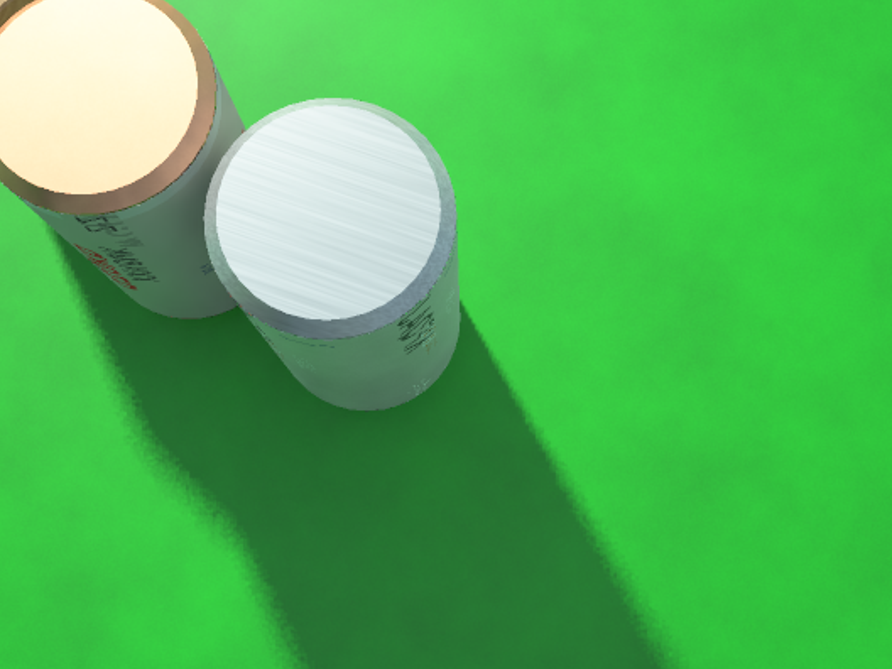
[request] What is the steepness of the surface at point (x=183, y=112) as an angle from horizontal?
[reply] 1°
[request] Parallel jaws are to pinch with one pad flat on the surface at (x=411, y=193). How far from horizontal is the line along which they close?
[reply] 90°
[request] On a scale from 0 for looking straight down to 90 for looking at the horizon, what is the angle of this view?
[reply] 13°
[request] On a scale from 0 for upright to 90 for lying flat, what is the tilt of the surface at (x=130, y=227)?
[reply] 0°
